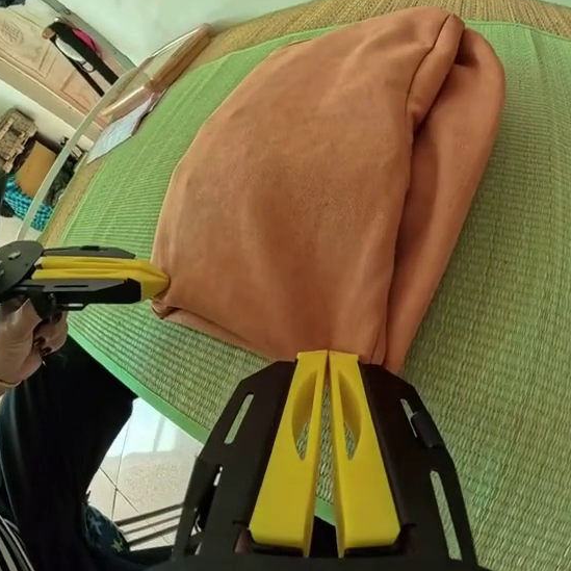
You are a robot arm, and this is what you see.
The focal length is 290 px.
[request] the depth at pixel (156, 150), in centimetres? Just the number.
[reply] 55.7
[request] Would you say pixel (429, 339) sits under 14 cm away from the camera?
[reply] No.
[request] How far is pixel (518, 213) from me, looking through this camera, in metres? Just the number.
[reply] 0.185
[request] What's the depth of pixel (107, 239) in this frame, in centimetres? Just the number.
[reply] 49.6
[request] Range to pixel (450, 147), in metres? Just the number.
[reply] 0.176
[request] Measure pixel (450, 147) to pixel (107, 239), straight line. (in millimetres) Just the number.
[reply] 539
